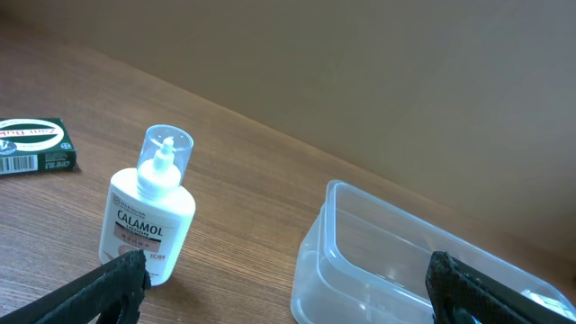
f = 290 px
[request] If the camera pans left, will the small green box at [37, 148] drift toward the middle of the frame?
[reply] yes
[request] In a horizontally flipped print of this photo, which half, left or right, should you tell a friend to check for the small white Calamol bottle at [150, 205]?
[reply] right
[request] With pixel x increasing to the right, is the image centre's x minus the small white Calamol bottle at [150, 205]'s x-coordinate negative or positive?
[reply] positive
[request] Of the two sideways gaps around the small green box at [37, 148], is the gap to the left border the smaller one?
[reply] yes
